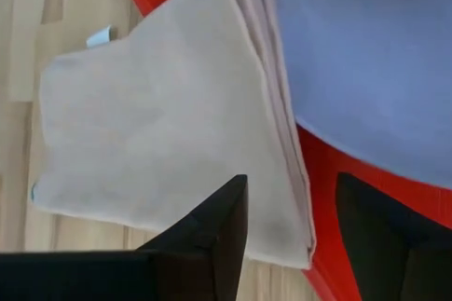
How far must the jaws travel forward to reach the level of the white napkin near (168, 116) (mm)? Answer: 68mm.
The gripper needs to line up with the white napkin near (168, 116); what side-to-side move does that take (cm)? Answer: Left by 6.4cm.
